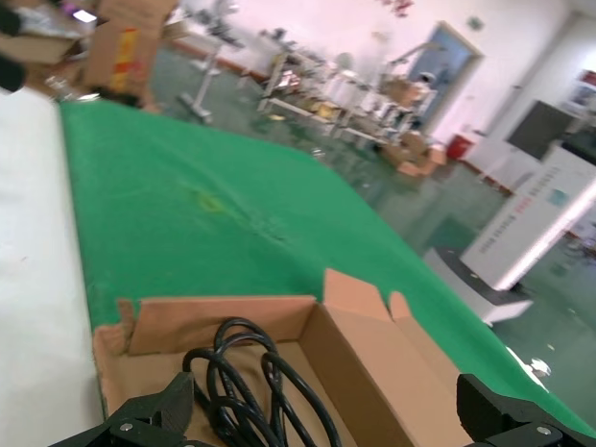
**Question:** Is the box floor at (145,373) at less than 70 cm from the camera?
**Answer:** yes

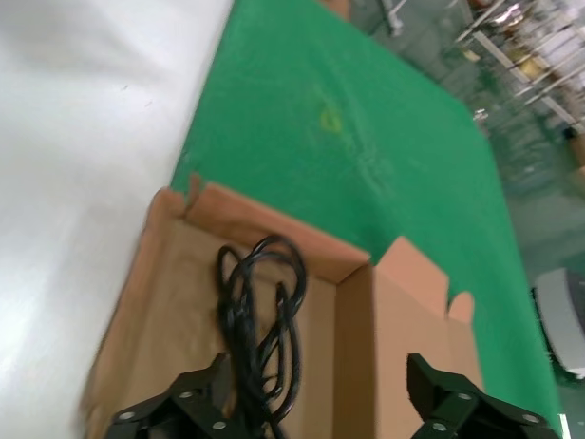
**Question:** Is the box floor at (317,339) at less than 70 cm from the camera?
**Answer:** yes

